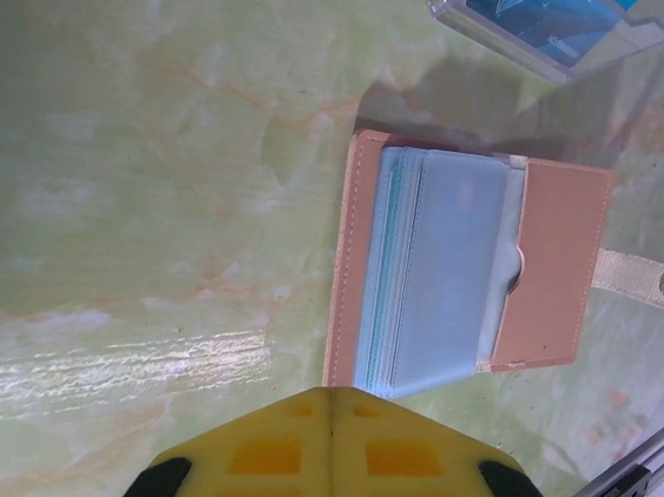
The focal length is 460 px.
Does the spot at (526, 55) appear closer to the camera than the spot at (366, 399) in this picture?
No.
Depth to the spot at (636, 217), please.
33.6 centimetres.
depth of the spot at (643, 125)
30.9 centimetres.
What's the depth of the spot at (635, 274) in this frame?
23.1 centimetres.
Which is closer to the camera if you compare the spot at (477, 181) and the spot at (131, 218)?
The spot at (131, 218).
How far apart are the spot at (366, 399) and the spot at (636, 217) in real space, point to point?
33.5 centimetres.
